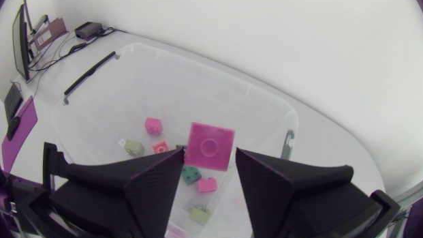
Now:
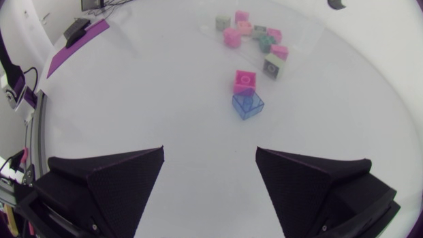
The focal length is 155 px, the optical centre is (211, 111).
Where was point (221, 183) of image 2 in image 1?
out of view
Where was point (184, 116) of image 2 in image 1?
out of view
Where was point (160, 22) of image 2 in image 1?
[79, 128]
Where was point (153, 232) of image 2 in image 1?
out of view
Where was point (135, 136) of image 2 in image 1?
out of view
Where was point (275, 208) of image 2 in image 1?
on the gripper
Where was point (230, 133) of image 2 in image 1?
out of view
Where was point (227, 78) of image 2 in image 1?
hidden
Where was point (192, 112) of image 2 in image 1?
out of view
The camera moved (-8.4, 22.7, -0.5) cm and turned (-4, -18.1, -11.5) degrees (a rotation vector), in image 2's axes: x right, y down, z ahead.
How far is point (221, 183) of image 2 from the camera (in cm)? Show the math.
Match in image 1: out of view, so can't triangulate
Depth by eye ≈ 16.7 cm
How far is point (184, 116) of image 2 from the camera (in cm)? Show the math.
Match in image 1: out of view, so can't triangulate
Depth by eye ≈ 21.8 cm
